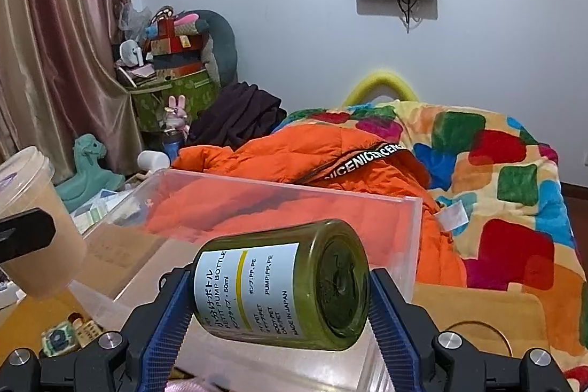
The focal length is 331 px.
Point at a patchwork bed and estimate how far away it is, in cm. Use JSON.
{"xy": [497, 180], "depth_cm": 58.8}
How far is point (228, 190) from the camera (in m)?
0.305
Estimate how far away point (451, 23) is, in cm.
129.6
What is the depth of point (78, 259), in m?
0.152
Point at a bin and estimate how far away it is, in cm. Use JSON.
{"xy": [262, 213], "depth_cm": 30.2}
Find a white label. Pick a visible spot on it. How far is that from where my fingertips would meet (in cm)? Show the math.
Where the fingertips would meet: pixel (278, 285), depth ~ 12.9 cm
White label: pixel (283, 288), depth ~ 8.6 cm
Forward = object depth - fingertip depth = 8.6 - 12.9 = -4.3 cm
Right of the fingertips ~ 0.1 cm
Down from the fingertips ~ -1.1 cm
Total distance = sqrt(forward**2 + right**2 + down**2) = sqrt((-4.3)**2 + 0.1**2 + (-1.1)**2) = 4.4 cm
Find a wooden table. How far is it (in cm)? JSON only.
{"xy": [470, 320], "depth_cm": 22.3}
